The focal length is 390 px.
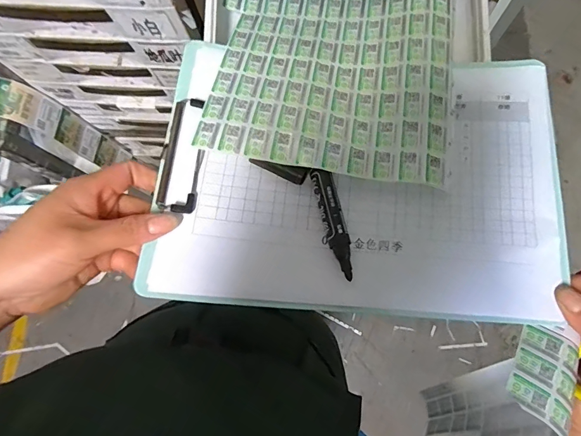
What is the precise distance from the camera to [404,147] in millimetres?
297

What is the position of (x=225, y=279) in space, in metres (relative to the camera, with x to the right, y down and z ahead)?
(-0.048, 0.046, 0.292)

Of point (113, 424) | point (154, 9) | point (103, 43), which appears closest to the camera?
point (113, 424)

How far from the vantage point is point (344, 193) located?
1.010ft

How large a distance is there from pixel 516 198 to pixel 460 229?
5.0 cm

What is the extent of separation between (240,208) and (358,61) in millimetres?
170

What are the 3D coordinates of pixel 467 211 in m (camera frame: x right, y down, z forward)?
(0.138, -0.005, 0.290)

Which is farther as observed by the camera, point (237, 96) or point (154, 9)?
point (154, 9)

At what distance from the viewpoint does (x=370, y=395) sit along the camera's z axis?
4.454 ft

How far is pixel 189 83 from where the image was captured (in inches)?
13.13

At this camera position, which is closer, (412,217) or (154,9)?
(412,217)

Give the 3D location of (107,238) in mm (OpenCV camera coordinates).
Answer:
(-124, 14, 276)

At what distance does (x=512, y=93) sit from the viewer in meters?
0.308

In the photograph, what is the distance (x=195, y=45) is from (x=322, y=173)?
166mm

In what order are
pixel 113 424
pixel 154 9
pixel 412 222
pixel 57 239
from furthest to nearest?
1. pixel 154 9
2. pixel 412 222
3. pixel 57 239
4. pixel 113 424

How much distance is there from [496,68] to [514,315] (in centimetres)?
20.6

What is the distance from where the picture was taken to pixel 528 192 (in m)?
0.286

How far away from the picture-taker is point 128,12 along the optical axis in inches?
16.55

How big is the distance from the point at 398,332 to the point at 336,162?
4.100ft

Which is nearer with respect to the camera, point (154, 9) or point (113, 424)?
point (113, 424)

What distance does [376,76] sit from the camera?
33.0 cm

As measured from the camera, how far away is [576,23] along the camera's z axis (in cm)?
158.8

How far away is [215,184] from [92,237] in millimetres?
92
